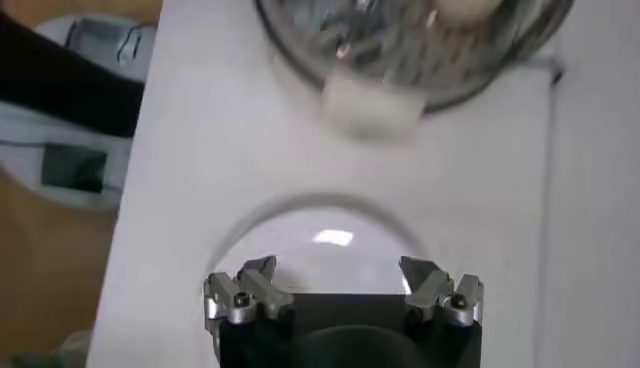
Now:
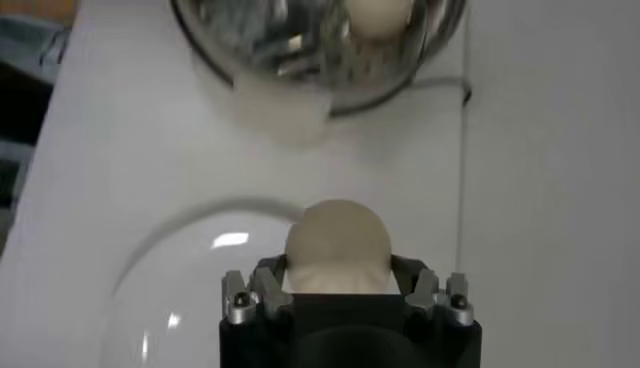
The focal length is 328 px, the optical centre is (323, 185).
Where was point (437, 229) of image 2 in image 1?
[520, 223]
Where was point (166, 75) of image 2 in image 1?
[243, 67]
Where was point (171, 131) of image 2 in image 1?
[249, 123]
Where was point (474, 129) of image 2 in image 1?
[565, 114]
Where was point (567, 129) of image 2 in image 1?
out of view
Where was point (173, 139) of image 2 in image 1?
[251, 131]
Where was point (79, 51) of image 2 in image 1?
[164, 47]
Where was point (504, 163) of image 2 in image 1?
[600, 152]
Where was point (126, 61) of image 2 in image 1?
[206, 55]
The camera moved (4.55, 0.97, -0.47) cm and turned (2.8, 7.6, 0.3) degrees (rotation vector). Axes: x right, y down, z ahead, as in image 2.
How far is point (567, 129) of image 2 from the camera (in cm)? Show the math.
In image 1: out of view, so can't triangulate
Depth by eye ~ 59.7 cm
